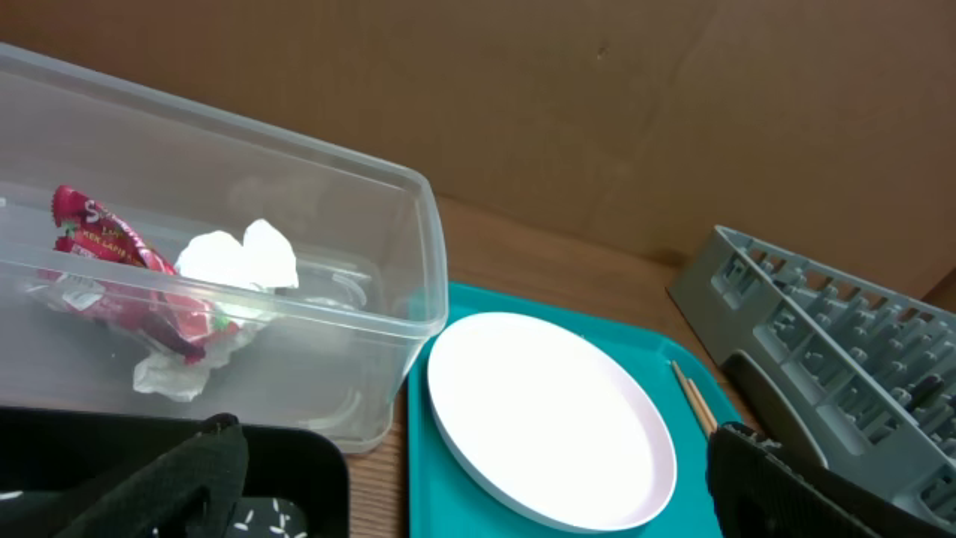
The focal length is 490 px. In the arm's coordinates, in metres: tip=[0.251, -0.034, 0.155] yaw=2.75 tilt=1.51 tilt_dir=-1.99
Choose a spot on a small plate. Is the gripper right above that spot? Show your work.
Small plate: at (548, 420)
Where the gripper would land: below the picture
Offset right in the picture ≈ 0.117 m
Offset up in the picture ≈ 0.180 m
Picture right, in the arm's axes = (cos(yaw), sin(yaw)) = (cos(2.75), sin(2.75)) = (-0.924, 0.382)
Picture up, in the arm's axes = (-sin(yaw), cos(yaw)) = (-0.382, -0.924)
Move = offset right × picture right + offset up × picture up = 0.117 × (-0.924, 0.382) + 0.180 × (-0.382, -0.924) = (-0.177, -0.122) m
New position = tip + move = (0.251, -0.034) + (-0.177, -0.122) = (0.074, -0.156) m
Distance to move = √((-0.177)² + (-0.122)²) = 0.215 m
Lined up (within 0.02 m)? 0.215 ≥ 0.02, so no
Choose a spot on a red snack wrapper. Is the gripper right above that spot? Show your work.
Red snack wrapper: at (100, 238)
Where the gripper would land: below the picture
Offset right in the picture ≈ -0.177 m
Offset up in the picture ≈ 0.168 m
Picture right, in the arm's axes = (cos(yaw), sin(yaw)) = (cos(2.75), sin(2.75)) = (-0.924, 0.382)
Picture up, in the arm's axes = (-sin(yaw), cos(yaw)) = (-0.382, -0.924)
Move = offset right × picture right + offset up × picture up = -0.177 × (-0.924, 0.382) + 0.168 × (-0.382, -0.924) = (0.099, -0.223) m
New position = tip + move = (0.251, -0.034) + (0.099, -0.223) = (0.350, -0.257) m
Distance to move = √(0.099² + (-0.223)²) = 0.244 m
Lined up (within 0.02 m)? 0.244 ≥ 0.02, so no
